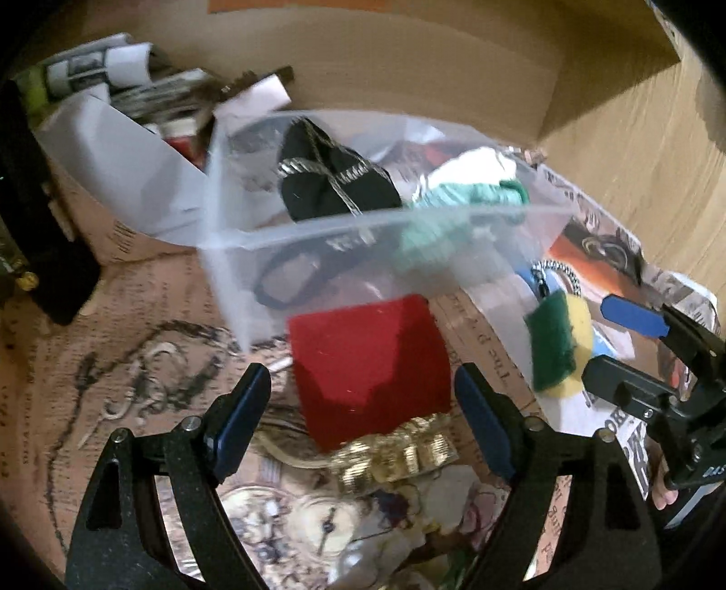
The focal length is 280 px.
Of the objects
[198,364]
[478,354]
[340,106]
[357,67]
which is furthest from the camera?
[340,106]

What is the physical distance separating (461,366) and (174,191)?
24.5 centimetres

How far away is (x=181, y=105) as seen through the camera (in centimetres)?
15.2

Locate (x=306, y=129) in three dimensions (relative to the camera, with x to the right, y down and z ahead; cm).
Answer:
(-3.6, -10.6, 15.5)

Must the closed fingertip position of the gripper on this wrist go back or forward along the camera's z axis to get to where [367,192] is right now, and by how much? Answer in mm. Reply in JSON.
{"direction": "forward", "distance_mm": 34}

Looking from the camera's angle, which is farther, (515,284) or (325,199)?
(515,284)

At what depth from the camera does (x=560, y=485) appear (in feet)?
0.317

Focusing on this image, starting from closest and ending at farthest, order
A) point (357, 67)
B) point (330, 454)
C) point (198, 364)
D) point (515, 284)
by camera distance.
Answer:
point (330, 454)
point (198, 364)
point (515, 284)
point (357, 67)

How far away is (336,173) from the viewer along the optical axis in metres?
0.165

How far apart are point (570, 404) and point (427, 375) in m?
0.106

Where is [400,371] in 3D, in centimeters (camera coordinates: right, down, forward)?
(1.8, 3.7, 13.0)

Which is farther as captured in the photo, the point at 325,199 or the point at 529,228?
the point at 529,228

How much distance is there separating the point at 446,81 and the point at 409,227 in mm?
327

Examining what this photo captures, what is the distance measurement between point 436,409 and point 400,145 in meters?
0.274

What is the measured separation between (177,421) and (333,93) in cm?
35.5

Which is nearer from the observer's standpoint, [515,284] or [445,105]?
[515,284]

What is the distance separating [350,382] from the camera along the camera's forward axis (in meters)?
0.125

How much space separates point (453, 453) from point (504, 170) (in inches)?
8.20

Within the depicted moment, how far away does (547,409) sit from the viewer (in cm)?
12.9

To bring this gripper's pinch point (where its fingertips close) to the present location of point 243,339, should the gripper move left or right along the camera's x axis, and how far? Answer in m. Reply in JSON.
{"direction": "left", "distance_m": 0.060}

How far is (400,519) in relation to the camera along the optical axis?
0.084m

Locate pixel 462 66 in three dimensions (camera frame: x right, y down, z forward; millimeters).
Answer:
(136, -310, 267)

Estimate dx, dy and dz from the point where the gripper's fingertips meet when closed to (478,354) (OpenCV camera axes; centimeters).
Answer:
(6.8, 0.1, 2.1)

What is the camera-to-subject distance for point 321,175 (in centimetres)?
14.1

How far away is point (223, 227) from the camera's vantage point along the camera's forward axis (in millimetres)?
86

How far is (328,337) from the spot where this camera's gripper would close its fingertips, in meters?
0.022

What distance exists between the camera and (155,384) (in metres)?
0.114
